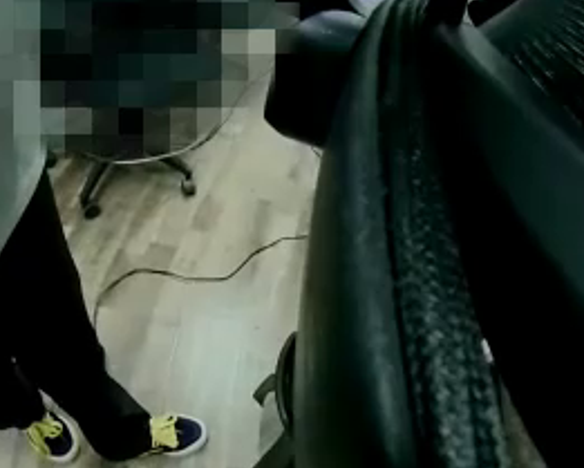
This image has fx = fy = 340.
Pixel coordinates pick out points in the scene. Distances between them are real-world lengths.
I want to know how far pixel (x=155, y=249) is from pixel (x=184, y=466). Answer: Approximately 0.726 meters.
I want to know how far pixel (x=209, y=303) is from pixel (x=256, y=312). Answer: Approximately 0.155 meters.
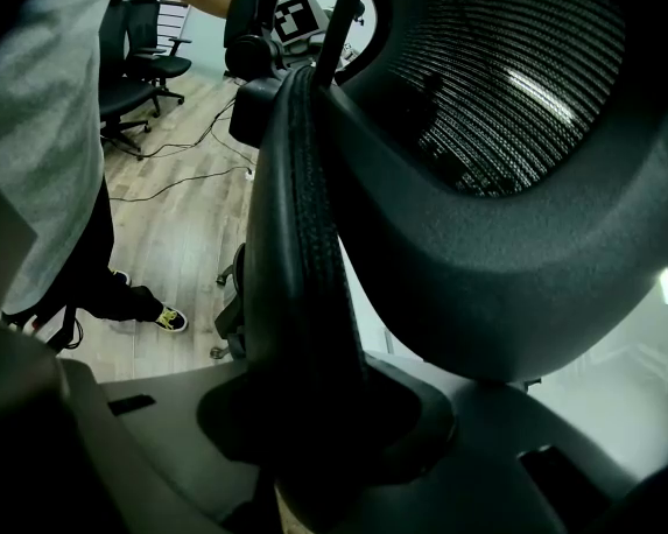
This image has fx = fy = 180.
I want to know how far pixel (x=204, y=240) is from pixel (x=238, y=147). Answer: Approximately 1.042 meters.
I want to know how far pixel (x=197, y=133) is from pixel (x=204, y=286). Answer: Approximately 1.407 meters.
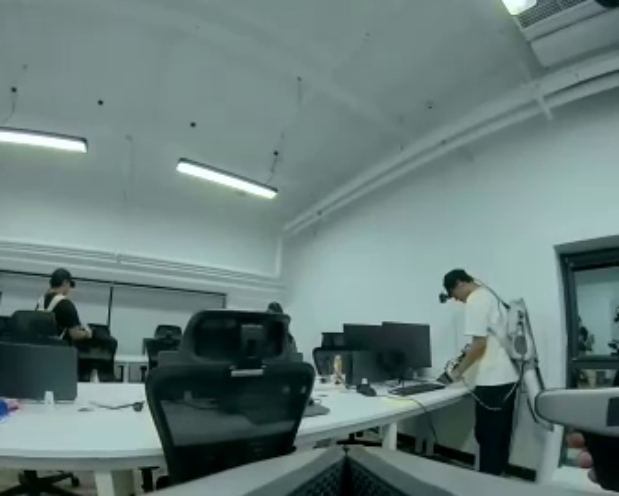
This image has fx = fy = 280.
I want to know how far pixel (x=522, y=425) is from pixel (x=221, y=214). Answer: Approximately 4.682 meters.
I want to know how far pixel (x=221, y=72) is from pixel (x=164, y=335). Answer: Approximately 3.058 meters.
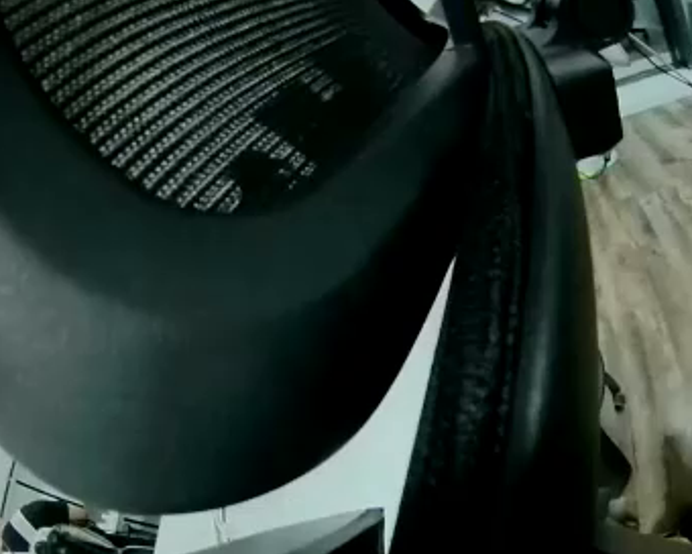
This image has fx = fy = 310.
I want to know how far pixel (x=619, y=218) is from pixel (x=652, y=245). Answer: Approximately 0.225 meters.
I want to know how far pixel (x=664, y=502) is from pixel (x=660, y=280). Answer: Approximately 0.773 meters.
